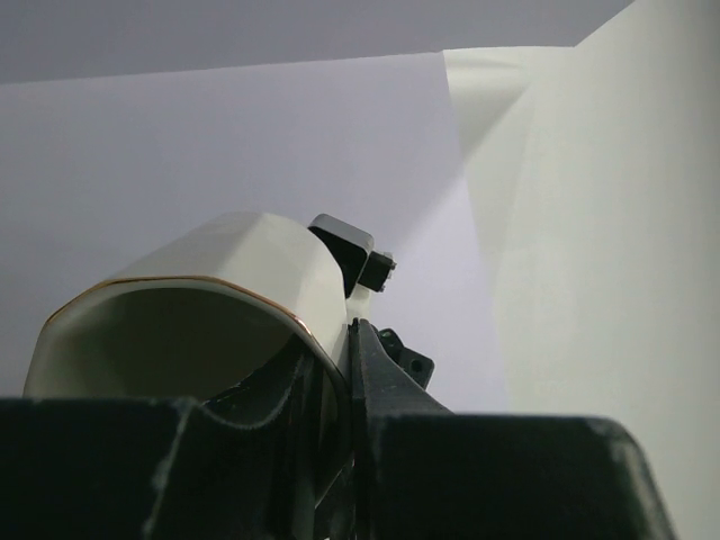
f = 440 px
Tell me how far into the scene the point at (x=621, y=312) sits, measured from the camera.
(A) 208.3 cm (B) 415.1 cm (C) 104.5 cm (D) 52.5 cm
(C) 104.5 cm
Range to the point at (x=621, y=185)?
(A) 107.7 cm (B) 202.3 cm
(A) 107.7 cm
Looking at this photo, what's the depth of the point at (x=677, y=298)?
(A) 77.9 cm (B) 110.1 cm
(B) 110.1 cm
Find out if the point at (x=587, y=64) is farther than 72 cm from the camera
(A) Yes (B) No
(A) Yes
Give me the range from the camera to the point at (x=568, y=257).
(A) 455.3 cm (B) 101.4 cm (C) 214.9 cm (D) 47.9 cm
(B) 101.4 cm
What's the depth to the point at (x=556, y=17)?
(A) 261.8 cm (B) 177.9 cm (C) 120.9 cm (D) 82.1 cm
(D) 82.1 cm
